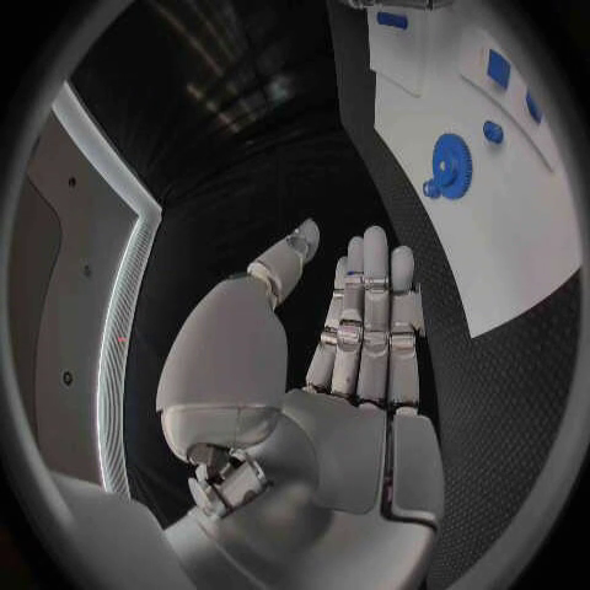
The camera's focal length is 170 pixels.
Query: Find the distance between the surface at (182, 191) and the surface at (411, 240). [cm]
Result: about 177.6 cm
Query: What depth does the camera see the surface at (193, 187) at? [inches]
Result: about 48.9 in
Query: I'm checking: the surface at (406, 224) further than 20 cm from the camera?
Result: yep
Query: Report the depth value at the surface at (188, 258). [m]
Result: about 1.033 m
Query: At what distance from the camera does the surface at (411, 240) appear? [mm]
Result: about 278 mm
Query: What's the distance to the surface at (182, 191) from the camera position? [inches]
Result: about 49.3 in
